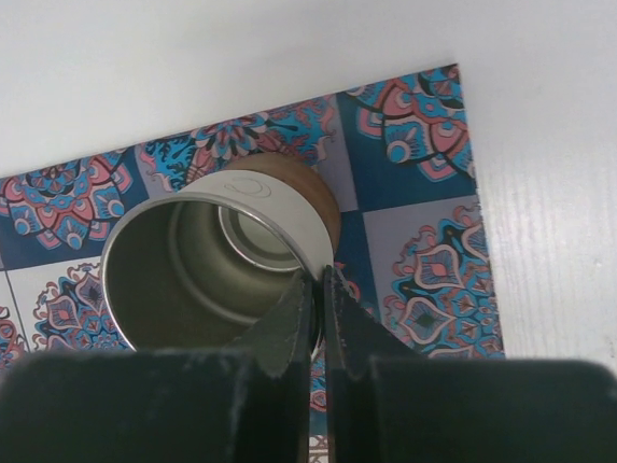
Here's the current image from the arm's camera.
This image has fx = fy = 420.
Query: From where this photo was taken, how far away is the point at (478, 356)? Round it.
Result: Roughly 8 in
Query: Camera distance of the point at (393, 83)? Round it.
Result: Roughly 7 in
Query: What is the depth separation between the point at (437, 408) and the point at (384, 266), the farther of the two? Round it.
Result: Roughly 7 in
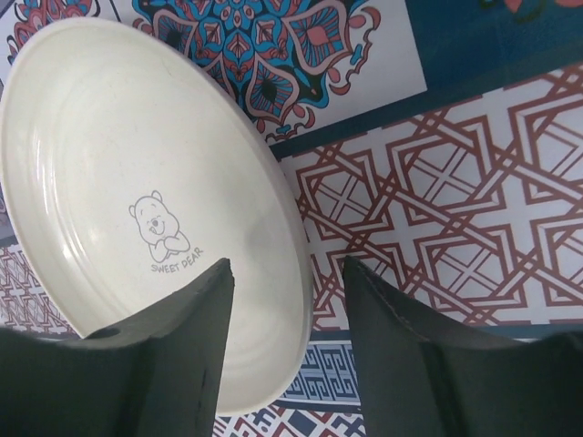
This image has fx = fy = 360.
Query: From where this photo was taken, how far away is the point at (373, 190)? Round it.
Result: Roughly 5 in
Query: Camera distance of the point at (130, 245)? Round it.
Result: Roughly 8 in
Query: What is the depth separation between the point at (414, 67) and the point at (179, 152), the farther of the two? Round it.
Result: Roughly 2 in
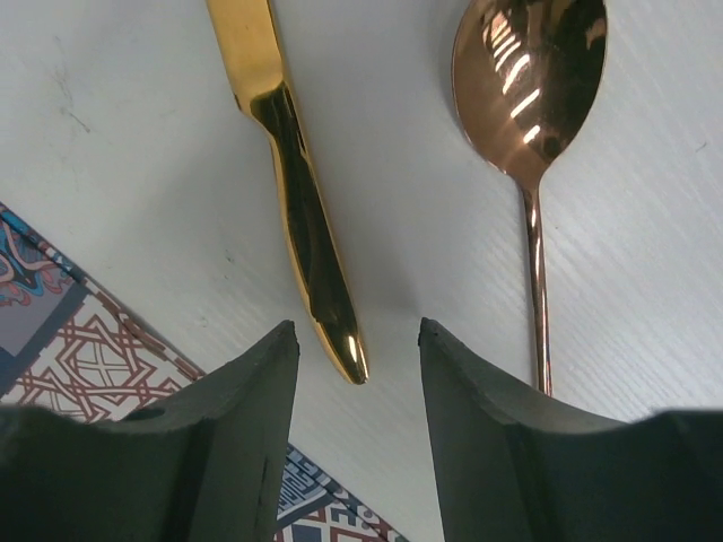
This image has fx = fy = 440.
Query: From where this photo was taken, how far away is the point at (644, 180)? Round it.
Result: Roughly 5 in
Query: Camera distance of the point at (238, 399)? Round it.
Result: Roughly 3 in
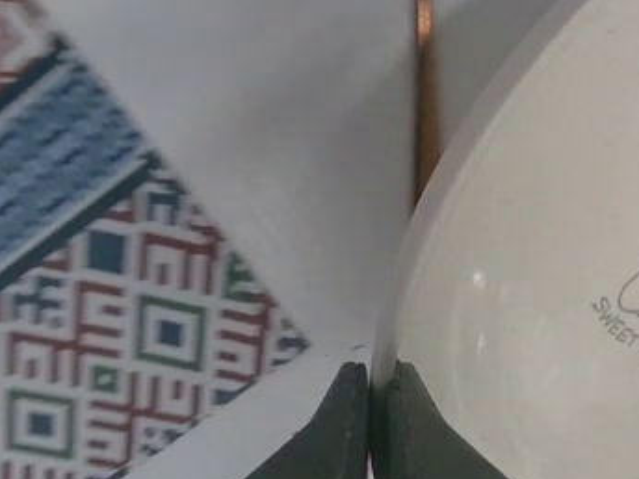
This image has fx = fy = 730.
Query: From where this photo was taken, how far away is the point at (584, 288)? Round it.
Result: Roughly 6 in
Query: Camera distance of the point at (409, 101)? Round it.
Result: Roughly 9 in
